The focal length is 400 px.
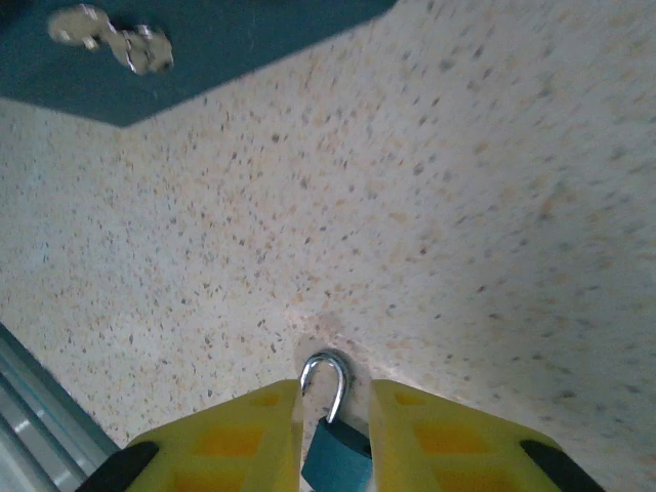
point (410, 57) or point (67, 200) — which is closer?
point (410, 57)

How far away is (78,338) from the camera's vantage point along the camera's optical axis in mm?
244

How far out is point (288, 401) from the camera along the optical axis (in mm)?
78

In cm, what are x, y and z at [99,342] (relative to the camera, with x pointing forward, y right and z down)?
(23.2, -13.4, 5.4)

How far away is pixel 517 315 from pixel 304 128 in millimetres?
102

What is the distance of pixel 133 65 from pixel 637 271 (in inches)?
6.77

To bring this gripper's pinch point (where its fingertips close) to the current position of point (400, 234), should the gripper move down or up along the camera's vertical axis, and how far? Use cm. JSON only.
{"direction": "up", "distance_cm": 4.0}

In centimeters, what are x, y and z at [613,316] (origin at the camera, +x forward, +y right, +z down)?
(10.9, 7.8, 1.8)

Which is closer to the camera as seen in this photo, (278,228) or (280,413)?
(280,413)

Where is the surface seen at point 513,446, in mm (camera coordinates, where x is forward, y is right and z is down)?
(62, 29, 31)

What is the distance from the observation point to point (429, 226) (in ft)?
0.44

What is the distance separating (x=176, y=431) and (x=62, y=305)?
0.23m

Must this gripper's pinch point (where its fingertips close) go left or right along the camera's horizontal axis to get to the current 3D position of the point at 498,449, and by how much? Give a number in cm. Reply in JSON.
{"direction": "right", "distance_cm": 2.5}

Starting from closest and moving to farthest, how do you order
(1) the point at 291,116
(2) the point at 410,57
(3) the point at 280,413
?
(3) the point at 280,413 → (2) the point at 410,57 → (1) the point at 291,116

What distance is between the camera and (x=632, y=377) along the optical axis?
10.7 centimetres

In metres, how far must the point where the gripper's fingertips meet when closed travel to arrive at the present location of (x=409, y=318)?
0.05

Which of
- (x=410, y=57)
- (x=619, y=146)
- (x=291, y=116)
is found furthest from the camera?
(x=291, y=116)

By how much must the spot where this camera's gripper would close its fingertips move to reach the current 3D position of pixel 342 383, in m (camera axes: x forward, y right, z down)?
(0.057, 0.004, 0.015)

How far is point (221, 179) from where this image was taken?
0.18m

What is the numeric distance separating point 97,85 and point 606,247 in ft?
0.62

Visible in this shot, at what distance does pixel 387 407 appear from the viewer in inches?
2.97

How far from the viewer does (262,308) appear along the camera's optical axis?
0.17m

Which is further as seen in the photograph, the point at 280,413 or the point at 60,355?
the point at 60,355

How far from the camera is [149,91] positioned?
172mm

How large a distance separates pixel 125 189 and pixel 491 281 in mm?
190

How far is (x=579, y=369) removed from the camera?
0.372ft

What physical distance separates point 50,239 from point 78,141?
68mm
